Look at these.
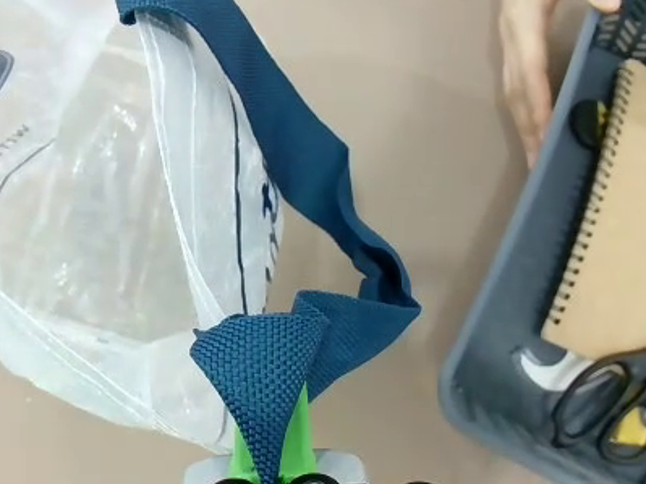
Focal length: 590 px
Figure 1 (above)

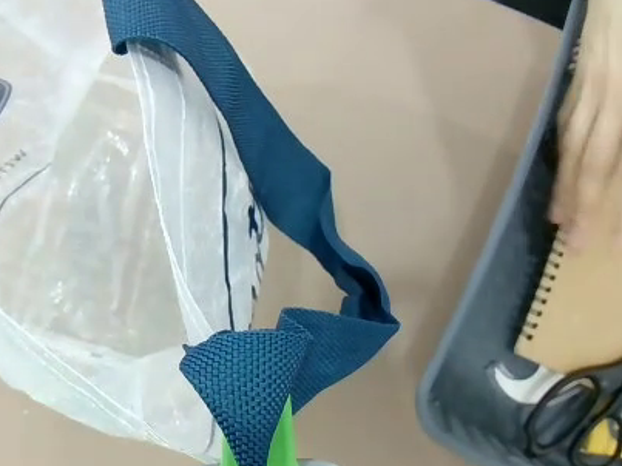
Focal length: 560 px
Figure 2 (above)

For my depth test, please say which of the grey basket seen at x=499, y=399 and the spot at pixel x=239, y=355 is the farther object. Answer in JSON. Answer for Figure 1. {"estimate": "grey basket seen at x=499, y=399"}
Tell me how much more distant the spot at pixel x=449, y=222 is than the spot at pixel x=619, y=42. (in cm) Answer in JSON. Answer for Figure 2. {"estimate_cm": 14.7}
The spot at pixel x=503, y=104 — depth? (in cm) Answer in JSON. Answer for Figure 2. {"estimate_cm": 43.2}
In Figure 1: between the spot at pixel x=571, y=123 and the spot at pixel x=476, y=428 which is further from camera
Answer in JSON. {"estimate": "spot at pixel x=571, y=123"}
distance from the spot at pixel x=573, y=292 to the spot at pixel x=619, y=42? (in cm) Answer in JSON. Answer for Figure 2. {"estimate_cm": 17.1}
